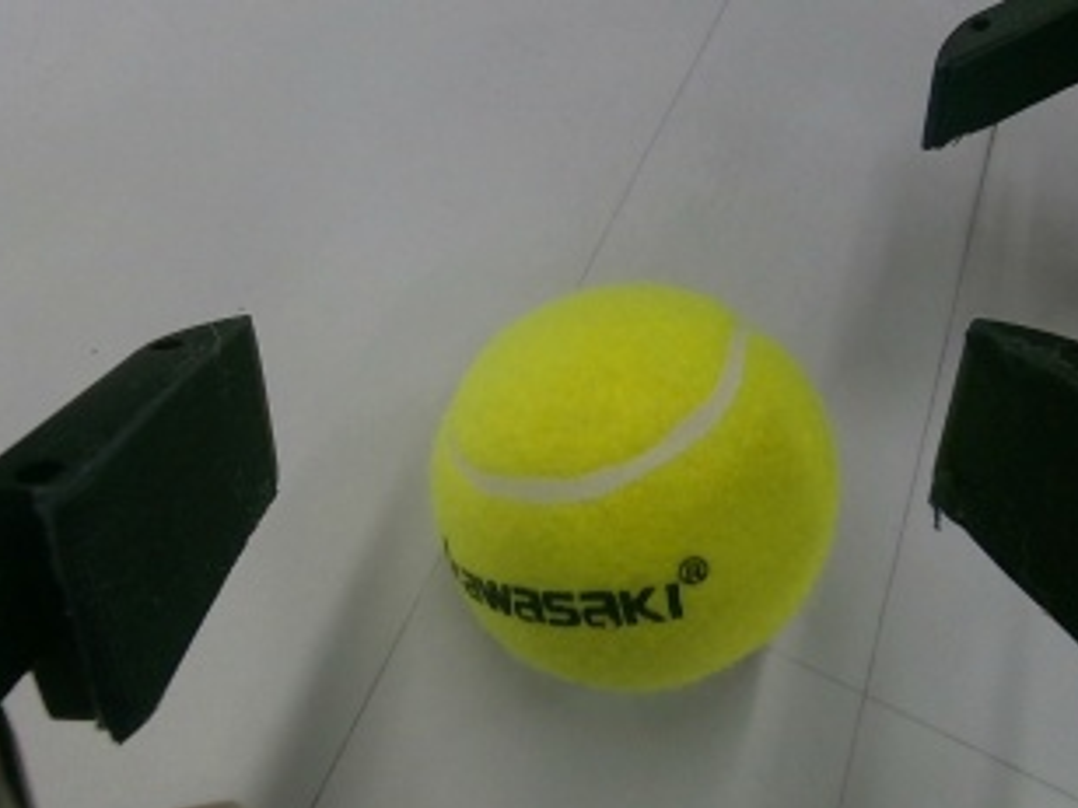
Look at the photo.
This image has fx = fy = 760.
<question>need width of the tennis ball
Use centimetres.</question>
<answer>I'd estimate 6.1 cm.</answer>
<question>What depth would a depth sensor at the camera report for the tennis ball (centimetres)?</question>
<answer>Maybe 10.0 cm.</answer>
